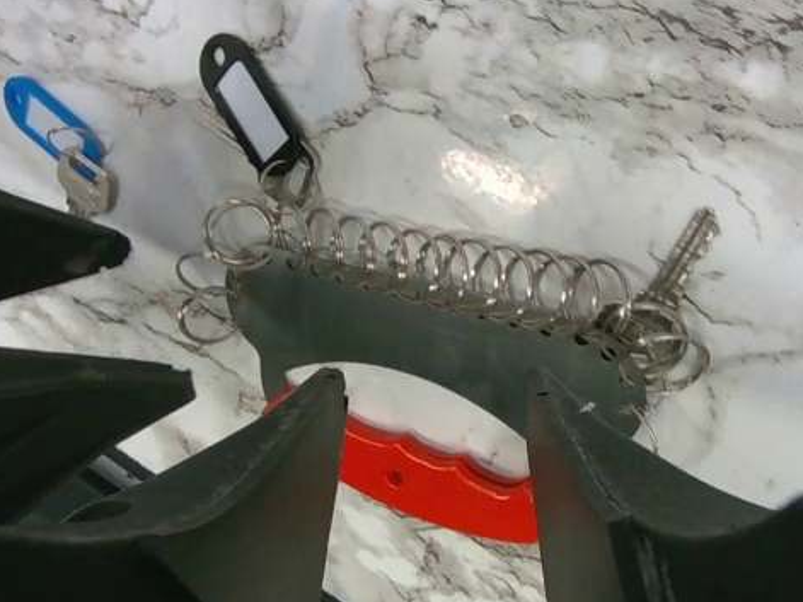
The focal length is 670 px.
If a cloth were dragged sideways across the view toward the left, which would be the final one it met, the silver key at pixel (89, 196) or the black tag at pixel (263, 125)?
The silver key
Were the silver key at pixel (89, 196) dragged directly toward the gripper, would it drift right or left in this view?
Right
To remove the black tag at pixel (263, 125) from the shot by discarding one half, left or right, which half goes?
Left
